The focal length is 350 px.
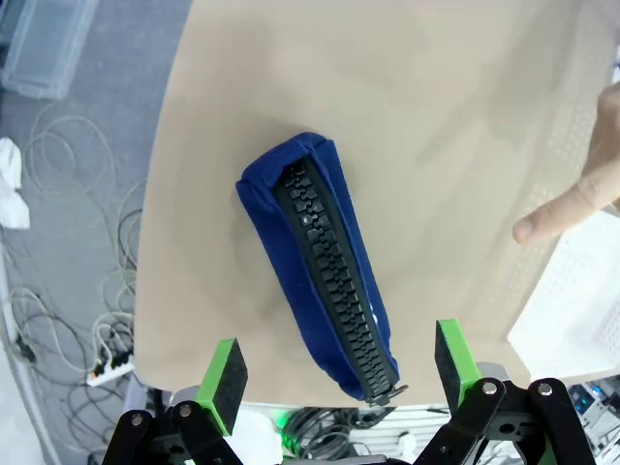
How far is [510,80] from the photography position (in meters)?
0.26

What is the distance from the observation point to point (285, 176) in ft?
0.58

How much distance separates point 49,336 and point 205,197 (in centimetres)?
150.6

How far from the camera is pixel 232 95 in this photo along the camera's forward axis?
0.23 metres

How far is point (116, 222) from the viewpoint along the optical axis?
109.0 cm

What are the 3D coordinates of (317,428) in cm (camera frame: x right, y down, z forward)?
(0.9, 34.5, 57.4)

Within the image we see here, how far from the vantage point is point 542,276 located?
36.0 centimetres

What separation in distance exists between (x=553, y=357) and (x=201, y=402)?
1.548 feet

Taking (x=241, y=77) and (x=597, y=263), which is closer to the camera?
(x=241, y=77)

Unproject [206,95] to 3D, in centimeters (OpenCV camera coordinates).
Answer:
(-7.3, -9.9, 22.2)

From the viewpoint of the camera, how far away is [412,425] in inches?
26.39

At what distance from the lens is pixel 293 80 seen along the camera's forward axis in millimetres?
230

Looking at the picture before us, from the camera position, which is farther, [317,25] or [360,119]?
[360,119]

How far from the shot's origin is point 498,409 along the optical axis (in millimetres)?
85

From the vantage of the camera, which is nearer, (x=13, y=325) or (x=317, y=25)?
(x=317, y=25)

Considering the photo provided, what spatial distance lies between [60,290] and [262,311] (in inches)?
50.15

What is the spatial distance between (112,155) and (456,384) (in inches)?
46.79

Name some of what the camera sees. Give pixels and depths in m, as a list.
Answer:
- pouch (320,266): 0.186 m
